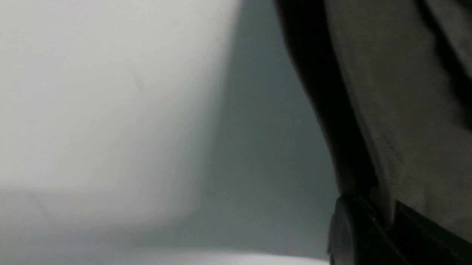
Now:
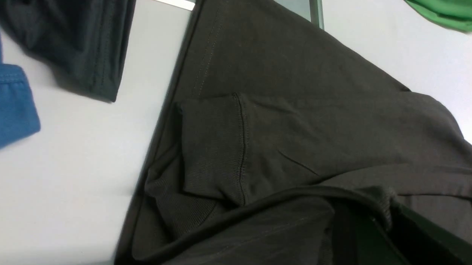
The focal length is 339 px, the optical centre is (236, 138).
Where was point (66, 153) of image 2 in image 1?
out of view
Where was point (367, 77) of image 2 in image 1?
out of view
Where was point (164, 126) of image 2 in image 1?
out of view
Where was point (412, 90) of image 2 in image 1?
out of view
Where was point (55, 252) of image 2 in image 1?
out of view
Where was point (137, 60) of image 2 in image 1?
out of view
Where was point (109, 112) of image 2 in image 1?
out of view
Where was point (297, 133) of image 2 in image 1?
out of view
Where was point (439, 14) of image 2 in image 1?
out of view
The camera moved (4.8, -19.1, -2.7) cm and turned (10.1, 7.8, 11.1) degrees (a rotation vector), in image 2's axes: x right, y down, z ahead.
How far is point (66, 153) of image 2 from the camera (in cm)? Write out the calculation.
Match in image 1: out of view, so can't triangulate
Depth ~ 23.7 cm
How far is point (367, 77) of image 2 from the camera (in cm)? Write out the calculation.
Match in image 1: out of view, so can't triangulate
Depth ~ 43.3 cm
